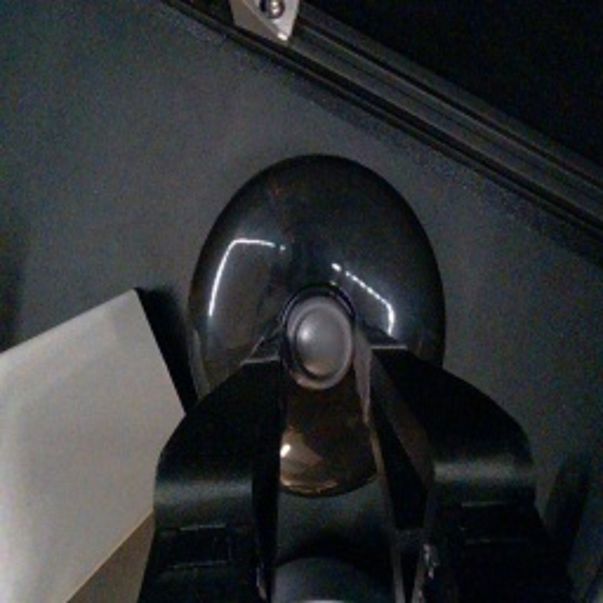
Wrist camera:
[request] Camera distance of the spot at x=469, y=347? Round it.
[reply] around 21 centimetres
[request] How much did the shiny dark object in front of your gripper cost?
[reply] I can't tell its price from this photo.
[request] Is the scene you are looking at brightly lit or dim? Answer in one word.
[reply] Dim
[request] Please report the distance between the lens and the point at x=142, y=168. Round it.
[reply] around 21 centimetres
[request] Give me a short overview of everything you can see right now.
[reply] A glossy, dark rounded object with a grey round knob-like part sits on a dark surface, between the black fingers of my gripper. A pale, flat-sided object is at the left, and a dark rail or edge with a small metallic piece runs across the top.
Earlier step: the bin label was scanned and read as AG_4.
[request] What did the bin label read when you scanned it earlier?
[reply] The bin label read AG_4.
